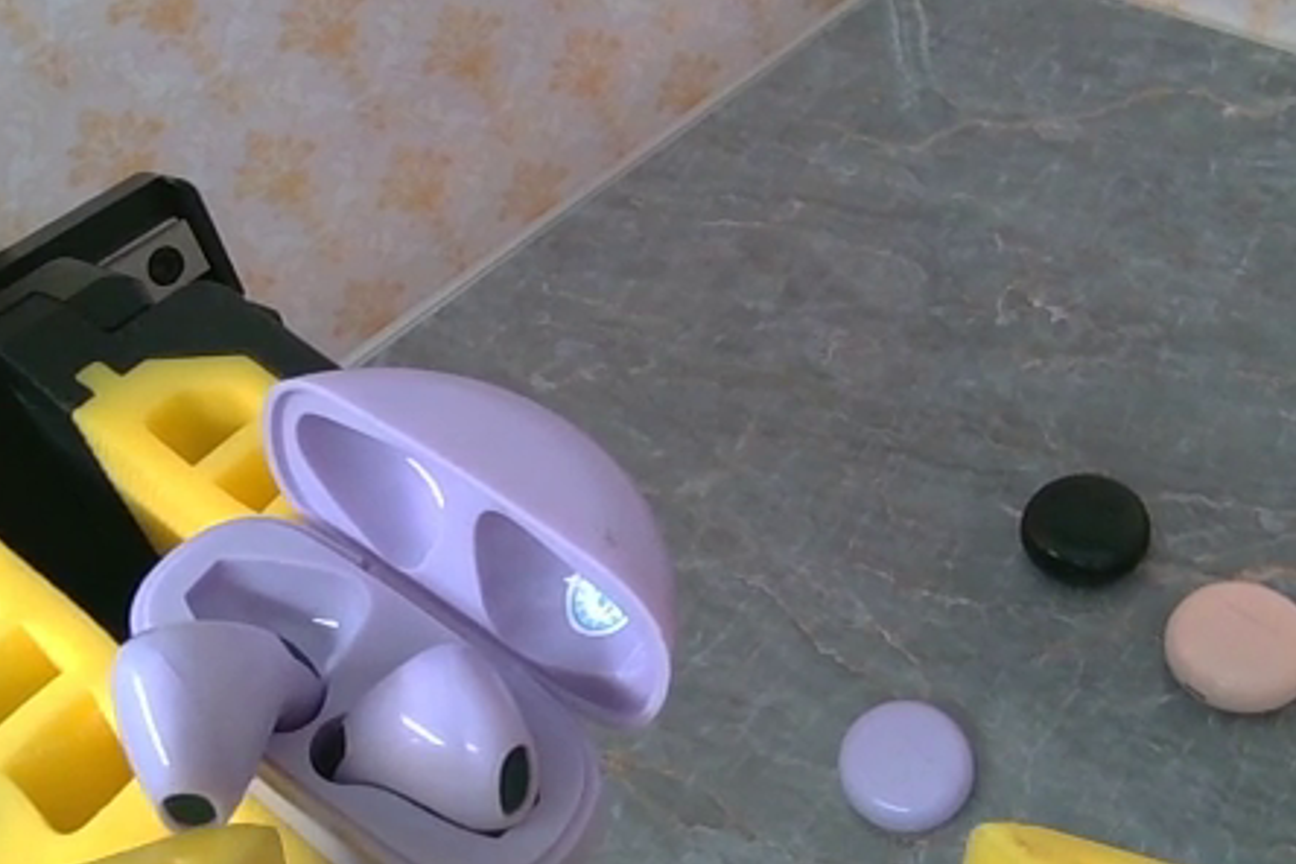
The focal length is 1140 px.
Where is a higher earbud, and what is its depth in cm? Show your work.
Location: (199, 716)
Opposite edges: (136, 781), (257, 627)
Size in pixels = √((257 − 136)² + (781 − 627)²) = 196 px
Real size ≈ 1.6 cm
Distance = focal length × real size ÷ size in pixels = 1140 × 1.6 ÷ 196 = 9.3 cm
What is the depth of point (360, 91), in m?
0.71
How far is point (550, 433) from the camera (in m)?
0.11
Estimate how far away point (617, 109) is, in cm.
82.0
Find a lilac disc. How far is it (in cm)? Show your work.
Location: (903, 763)
Opposite edges: (839, 767), (976, 767)
Size in pixels = 976 − 839 = 137 px
Real size ≈ 5.0 cm
Distance = focal length × real size ÷ size in pixels = 1140 × 5.0 ÷ 137 = 41.6 cm
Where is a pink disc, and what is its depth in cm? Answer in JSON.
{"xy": [1244, 646], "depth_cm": 40.5}
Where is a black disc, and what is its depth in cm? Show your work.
Location: (1087, 529)
Opposite edges: (1020, 529), (1151, 529)
Size in pixels = 1151 − 1020 = 131 px
Real size ≈ 4.9 cm
Distance = focal length × real size ÷ size in pixels = 1140 × 4.9 ÷ 131 = 42.6 cm
